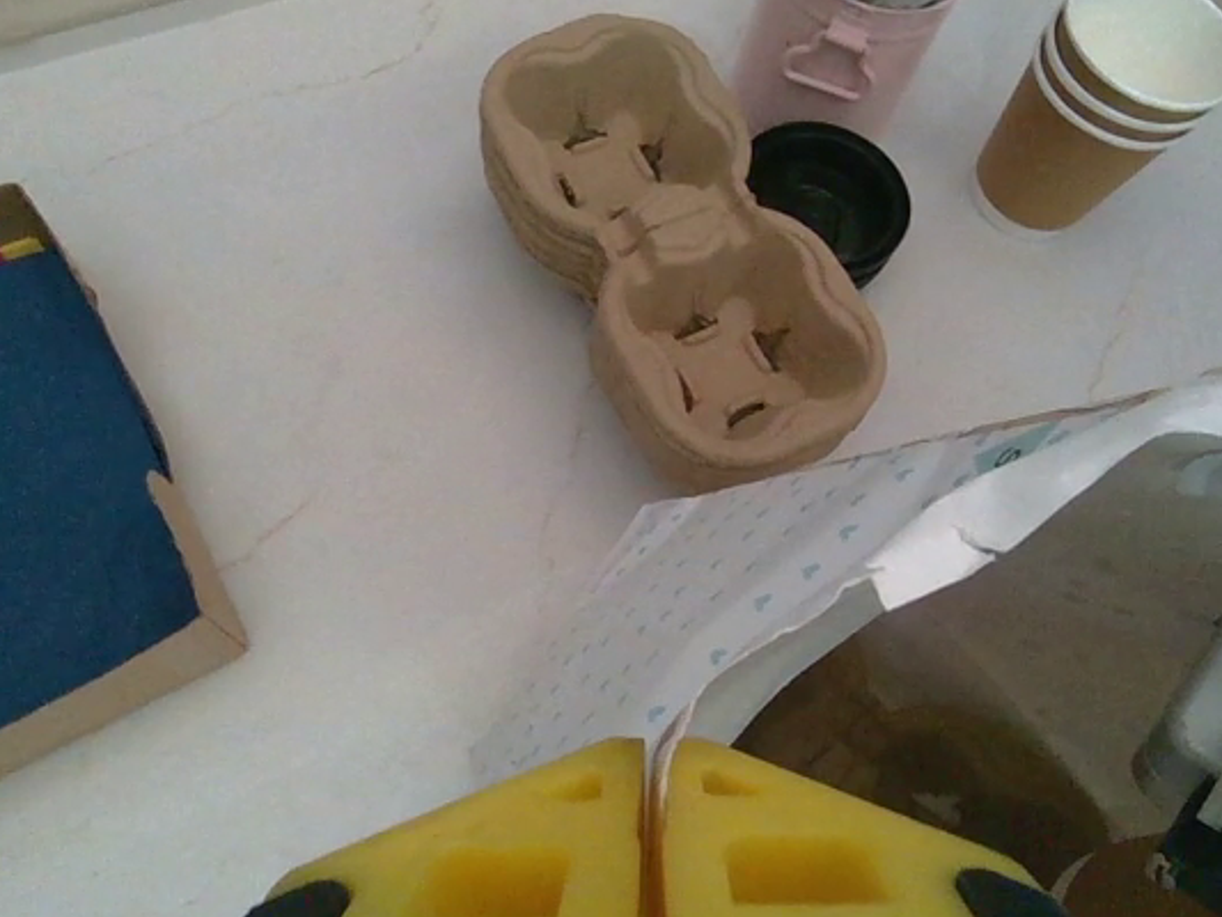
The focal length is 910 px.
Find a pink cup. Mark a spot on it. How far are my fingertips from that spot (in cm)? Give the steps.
Where the fingertips would meet: pixel (651, 783), depth ≈ 9.4 cm
Pink cup: pixel (831, 58), depth ≈ 42.2 cm
Forward = object depth − fingertip depth = 42.2 − 9.4 = 32.8 cm
Right of the fingertips ≈ 9.0 cm
Down from the fingertips ≈ -21.8 cm
Total distance = √(forward² + right² + down²) = √(32.8² + 9.0² + (-21.8)²) = 40.4 cm
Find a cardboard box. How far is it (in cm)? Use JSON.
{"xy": [1, 214], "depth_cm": 37.1}
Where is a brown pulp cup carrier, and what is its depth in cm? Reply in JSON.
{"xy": [734, 347], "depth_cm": 40.2}
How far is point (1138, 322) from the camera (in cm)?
49.4
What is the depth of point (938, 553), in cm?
9.9
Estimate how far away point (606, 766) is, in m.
0.083
